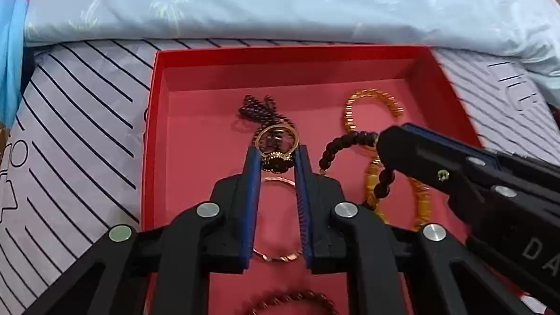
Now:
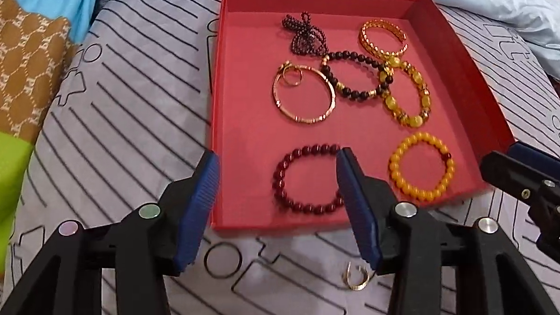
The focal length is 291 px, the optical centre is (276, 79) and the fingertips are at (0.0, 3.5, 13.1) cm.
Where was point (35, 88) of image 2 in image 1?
out of view
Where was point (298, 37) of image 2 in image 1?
[261, 134]
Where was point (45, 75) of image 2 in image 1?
out of view
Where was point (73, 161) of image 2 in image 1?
[22, 294]
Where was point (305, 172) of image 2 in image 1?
out of view
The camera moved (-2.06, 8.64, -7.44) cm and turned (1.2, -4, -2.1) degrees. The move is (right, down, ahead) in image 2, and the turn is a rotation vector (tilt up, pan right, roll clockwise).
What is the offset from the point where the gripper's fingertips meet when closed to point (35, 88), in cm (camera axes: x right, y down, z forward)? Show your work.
Same point in image 1: out of view, so can't triangulate
Estimated depth: about 21.2 cm
Right of the camera: about -23.7 cm
Down from the camera: about 0.9 cm
From the fingertips = (right, down, depth) - fingertips = (-23.7, 0.9, 21.2) - (0.0, 3.5, 13.1) = (-23.7, -2.6, 8.1) cm
Would closing now pinch that exact spot? no
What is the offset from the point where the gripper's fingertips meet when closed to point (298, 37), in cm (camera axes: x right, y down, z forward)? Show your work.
Same point in image 1: (261, 134)
Lens distortion: small
Without the rotation = (261, 134) rotated by (-1.2, 4, 2.1) degrees = (279, 140)
Disparity in y = 140 - 37 = 103 px
Pixels from centre = 140 - 79 = 61 px
Depth = (focal length * move down - pixels from centre * move ahead) / disparity = (291 * 8.64 - 61 * (-7.44)) / 103 = (2514.24 - (-453.84)) / 103 = 2968.08 / 103 = 28.8 cm
Right of the camera = (x - centre x) * depth / focal length = (298 - 276) * 28.8 / 291 = 2.2 cm
Down from the camera = (y - centre y) * depth / focal length = (37 - 79) * 28.8 / 291 = -4.2 cm
From the fingertips = (right, down, depth) - fingertips = (2.2, -4.2, 28.8) - (0.0, 3.5, 13.1) = (2.2, -7.7, 15.7) cm
Would closing now pinch that exact spot? no
